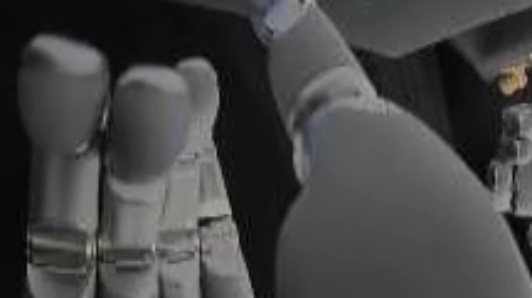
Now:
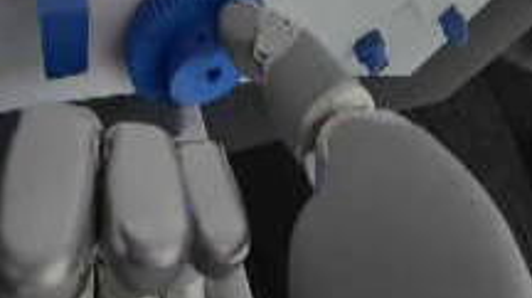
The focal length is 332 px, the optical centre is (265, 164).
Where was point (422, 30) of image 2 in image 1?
out of view
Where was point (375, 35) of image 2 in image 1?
out of view
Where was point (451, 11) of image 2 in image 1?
out of view
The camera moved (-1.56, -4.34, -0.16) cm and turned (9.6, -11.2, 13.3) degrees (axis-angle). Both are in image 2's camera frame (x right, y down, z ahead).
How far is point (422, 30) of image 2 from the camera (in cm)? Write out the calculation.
Match in image 1: out of view, so can't triangulate
Estimated depth ≈ 25.7 cm
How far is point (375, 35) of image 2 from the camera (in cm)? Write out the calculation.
Match in image 1: out of view, so can't triangulate
Estimated depth ≈ 21.1 cm
